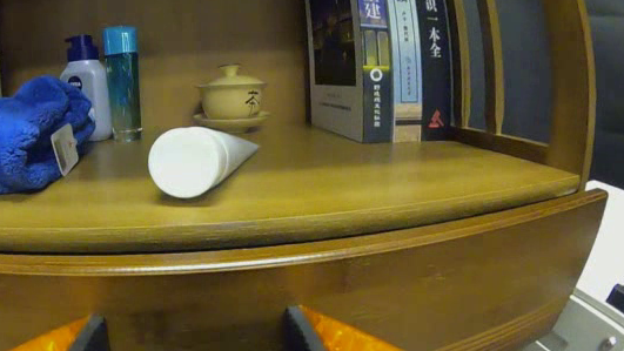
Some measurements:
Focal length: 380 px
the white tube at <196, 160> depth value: 18 cm
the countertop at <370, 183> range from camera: 22 cm
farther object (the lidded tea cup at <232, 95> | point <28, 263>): the lidded tea cup at <232, 95>
